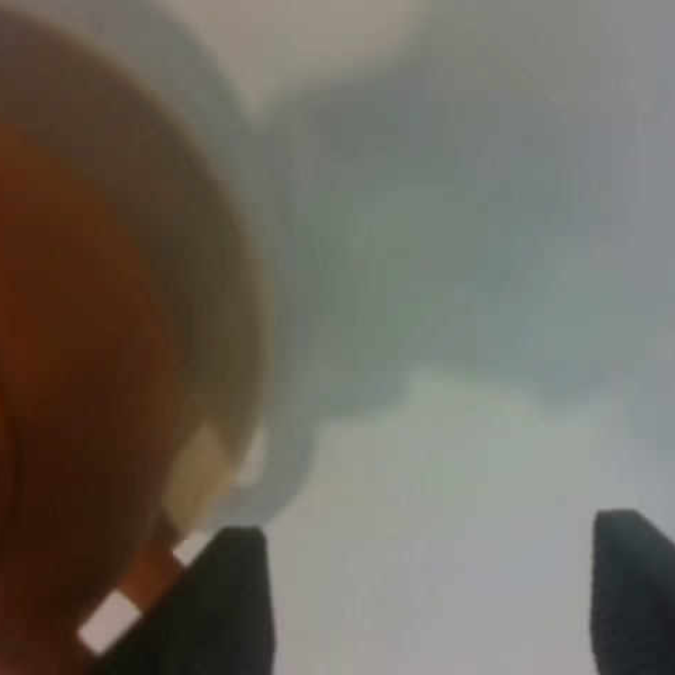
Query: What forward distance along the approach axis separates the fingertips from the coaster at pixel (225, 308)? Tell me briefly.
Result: It's 50 mm.
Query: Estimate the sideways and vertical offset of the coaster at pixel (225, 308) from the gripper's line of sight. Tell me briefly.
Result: Correction is 31 mm to the left and 18 mm up.
